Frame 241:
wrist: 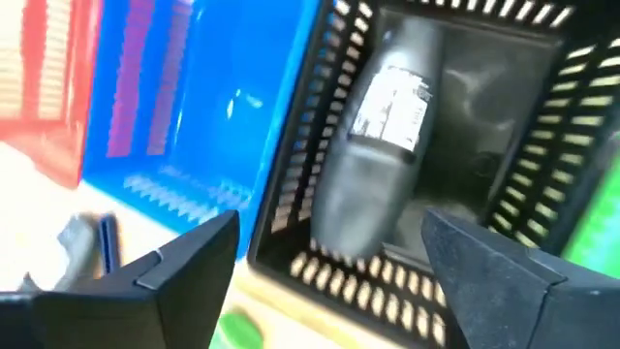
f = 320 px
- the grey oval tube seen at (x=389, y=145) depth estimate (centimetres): 13.6
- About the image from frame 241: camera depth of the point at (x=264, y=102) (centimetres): 19.4
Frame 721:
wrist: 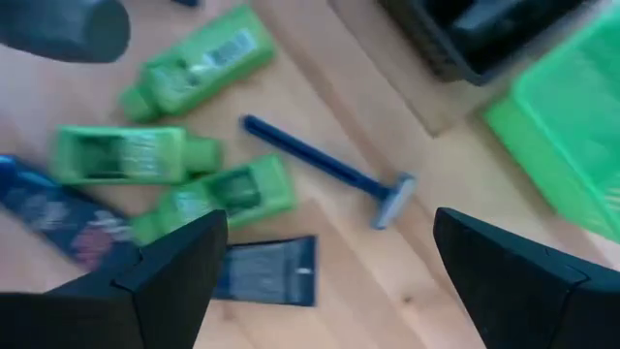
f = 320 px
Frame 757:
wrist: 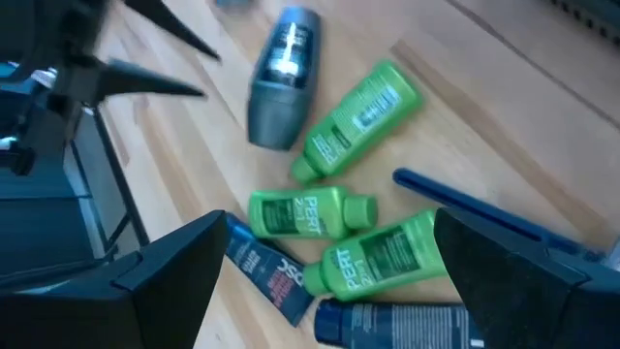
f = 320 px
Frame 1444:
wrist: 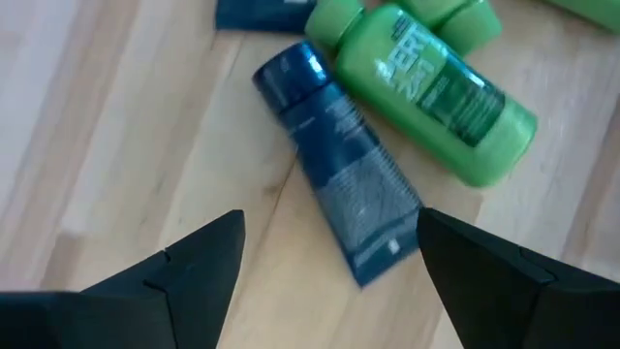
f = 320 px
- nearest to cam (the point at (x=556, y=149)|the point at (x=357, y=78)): point at (x=357, y=78)
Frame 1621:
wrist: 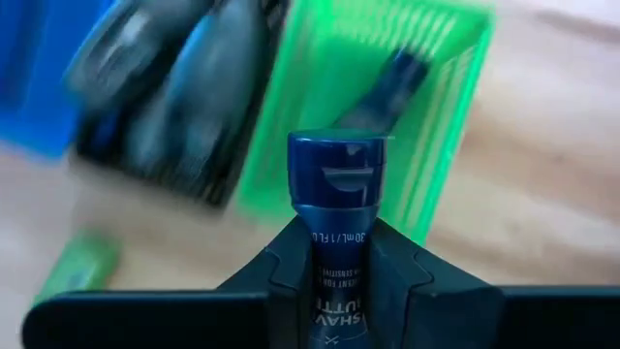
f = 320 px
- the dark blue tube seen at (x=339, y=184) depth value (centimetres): 7.9
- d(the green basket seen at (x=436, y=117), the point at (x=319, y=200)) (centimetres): 16.1
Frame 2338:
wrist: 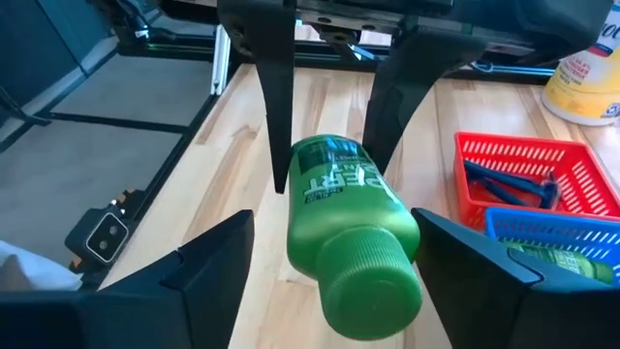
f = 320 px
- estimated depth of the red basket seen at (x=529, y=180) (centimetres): 40.4
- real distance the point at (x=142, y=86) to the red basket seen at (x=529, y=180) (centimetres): 231.2
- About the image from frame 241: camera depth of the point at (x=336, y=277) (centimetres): 15.2
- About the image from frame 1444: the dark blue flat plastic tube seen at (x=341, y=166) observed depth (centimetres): 12.3
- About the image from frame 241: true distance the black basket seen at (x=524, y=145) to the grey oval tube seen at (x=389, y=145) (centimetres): 6.8
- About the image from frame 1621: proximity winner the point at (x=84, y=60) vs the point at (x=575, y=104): point at (x=84, y=60)
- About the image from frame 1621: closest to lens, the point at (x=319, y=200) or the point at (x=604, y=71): point at (x=319, y=200)
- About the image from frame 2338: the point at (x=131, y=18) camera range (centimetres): 61.9
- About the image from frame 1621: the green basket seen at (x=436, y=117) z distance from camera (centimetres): 21.2
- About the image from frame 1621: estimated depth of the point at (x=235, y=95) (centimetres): 17.6
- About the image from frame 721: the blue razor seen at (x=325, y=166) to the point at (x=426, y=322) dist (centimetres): 12.3
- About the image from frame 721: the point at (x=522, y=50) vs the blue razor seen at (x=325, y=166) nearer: point at (x=522, y=50)
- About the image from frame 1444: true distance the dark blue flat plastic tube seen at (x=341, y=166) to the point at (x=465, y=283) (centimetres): 6.0
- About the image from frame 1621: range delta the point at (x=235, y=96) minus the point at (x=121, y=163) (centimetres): -3.7
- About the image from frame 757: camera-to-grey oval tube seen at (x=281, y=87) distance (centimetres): 22.3
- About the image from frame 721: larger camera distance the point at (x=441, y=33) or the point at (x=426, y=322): point at (x=426, y=322)
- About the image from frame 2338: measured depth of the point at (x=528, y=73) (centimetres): 54.6
